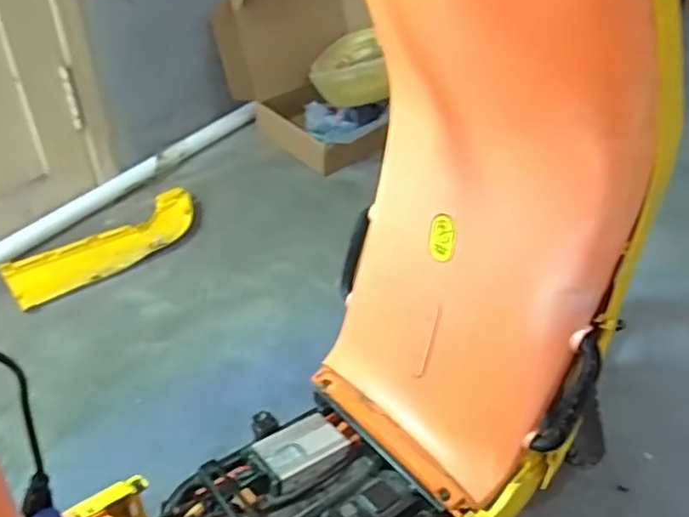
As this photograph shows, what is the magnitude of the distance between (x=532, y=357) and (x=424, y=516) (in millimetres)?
216

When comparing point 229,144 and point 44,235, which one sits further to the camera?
point 229,144

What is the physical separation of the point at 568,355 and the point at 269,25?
116.3 centimetres

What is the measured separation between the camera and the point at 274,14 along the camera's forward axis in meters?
1.481

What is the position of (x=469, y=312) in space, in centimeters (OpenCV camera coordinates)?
(12.9, 5.6, 65.1)

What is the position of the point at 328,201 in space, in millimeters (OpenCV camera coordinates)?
(-34, -129, 1450)

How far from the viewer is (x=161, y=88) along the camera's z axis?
1467 millimetres

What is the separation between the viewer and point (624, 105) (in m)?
0.461

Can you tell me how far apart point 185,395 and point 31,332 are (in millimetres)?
285

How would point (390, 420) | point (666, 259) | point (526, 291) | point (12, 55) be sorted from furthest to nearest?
point (666, 259)
point (12, 55)
point (390, 420)
point (526, 291)

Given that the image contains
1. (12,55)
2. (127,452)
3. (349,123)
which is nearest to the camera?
(127,452)

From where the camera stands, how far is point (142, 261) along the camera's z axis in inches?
49.01

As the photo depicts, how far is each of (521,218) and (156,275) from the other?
824mm

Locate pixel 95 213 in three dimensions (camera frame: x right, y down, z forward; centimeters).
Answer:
(-49.7, -8.8, 131.3)

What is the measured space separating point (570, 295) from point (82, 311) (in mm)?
883

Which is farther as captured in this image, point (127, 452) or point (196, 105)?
point (196, 105)

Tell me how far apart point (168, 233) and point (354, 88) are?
0.567m

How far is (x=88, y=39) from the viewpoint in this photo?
4.008ft

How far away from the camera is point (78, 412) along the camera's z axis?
3.251 feet

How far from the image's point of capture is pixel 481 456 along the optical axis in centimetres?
65.9

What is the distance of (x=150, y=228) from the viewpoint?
1288 mm

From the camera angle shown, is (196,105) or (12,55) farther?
(196,105)

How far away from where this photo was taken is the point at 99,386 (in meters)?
1.038
